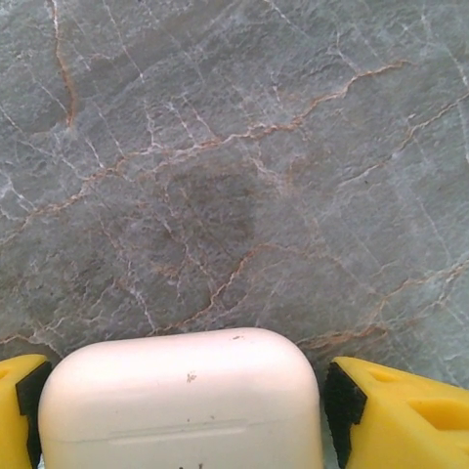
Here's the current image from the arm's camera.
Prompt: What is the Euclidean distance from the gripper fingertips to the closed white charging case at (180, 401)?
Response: 2.2 centimeters

